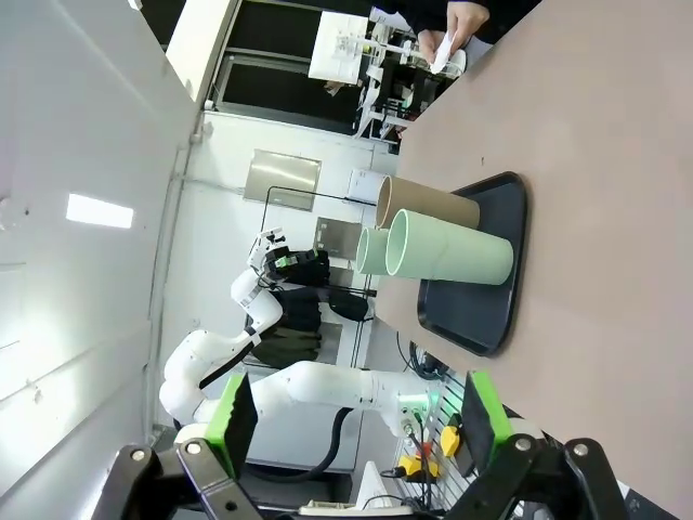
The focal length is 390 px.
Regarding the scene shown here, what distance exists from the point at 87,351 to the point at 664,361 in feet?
10.735

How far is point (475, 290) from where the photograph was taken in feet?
1.945

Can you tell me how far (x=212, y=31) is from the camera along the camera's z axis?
3781 mm

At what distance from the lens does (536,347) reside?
41.9 cm

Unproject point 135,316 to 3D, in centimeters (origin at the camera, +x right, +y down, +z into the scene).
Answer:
(-211.8, 42.3, 352.6)

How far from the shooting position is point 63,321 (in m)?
2.158

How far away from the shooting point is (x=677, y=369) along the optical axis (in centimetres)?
22.0

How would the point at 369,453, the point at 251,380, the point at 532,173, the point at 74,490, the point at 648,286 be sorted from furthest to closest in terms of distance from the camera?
the point at 251,380, the point at 369,453, the point at 74,490, the point at 532,173, the point at 648,286

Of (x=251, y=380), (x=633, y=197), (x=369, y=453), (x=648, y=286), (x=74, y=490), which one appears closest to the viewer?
(x=648, y=286)

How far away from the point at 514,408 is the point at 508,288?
16.0cm

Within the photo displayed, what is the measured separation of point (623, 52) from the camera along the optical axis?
0.971 feet

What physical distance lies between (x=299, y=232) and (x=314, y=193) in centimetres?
48.0

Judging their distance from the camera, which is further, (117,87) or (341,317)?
(341,317)

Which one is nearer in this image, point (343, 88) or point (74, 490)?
point (74, 490)

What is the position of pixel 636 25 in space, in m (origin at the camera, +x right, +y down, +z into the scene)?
(0.304, -0.262, 0.268)

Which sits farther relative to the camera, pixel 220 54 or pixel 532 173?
pixel 220 54

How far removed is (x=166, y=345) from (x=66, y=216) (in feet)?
8.227

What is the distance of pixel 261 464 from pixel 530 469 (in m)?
4.699

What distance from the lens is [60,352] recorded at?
2128 millimetres

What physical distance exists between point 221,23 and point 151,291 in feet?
10.645

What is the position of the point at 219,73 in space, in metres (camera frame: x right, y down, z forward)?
(-1.607, -2.524, 4.296)

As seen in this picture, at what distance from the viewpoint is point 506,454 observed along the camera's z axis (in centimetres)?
8.8

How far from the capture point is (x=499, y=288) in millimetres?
524
